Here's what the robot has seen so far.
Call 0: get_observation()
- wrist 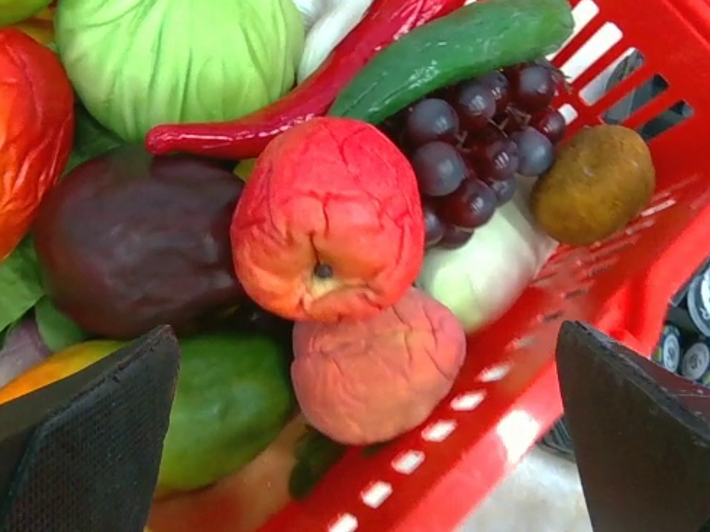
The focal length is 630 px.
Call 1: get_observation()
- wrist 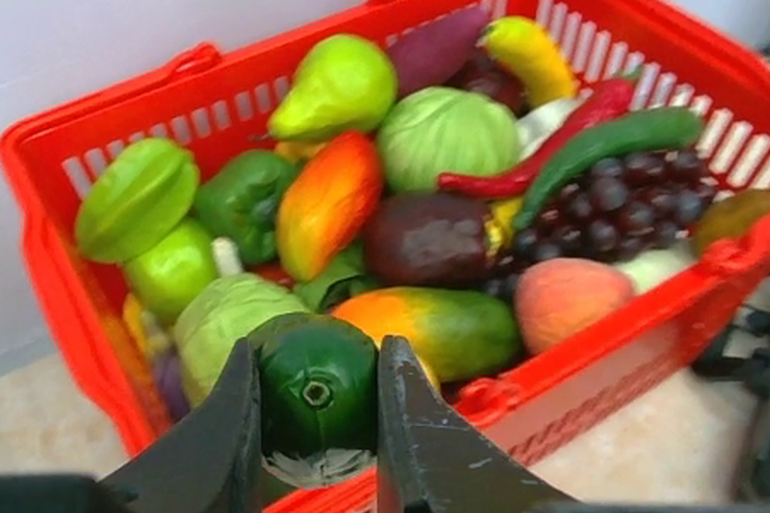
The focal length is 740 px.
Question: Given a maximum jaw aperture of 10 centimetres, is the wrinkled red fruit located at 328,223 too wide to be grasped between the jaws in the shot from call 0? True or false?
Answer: false

